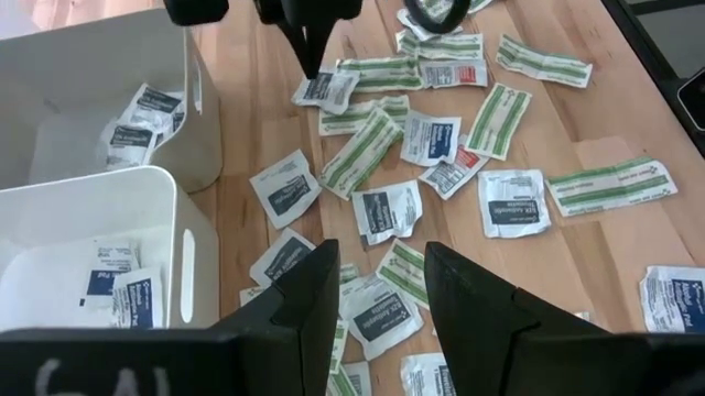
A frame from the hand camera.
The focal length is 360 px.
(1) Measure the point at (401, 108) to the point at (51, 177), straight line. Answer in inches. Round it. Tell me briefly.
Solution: The 3D distance between the point at (401, 108) and the point at (51, 177) comes to 13 in.
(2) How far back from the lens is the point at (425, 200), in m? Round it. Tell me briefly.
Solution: Measured from the camera, the point at (425, 200) is 0.29 m away.
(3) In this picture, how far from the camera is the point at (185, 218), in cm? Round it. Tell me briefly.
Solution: The range from the camera to the point at (185, 218) is 23 cm.
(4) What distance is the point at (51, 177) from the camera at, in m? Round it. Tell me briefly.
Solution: Measured from the camera, the point at (51, 177) is 0.32 m away.
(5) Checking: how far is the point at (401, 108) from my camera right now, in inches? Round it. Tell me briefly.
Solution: The camera is separated from the point at (401, 108) by 13 in.
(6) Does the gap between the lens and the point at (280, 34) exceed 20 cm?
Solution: yes
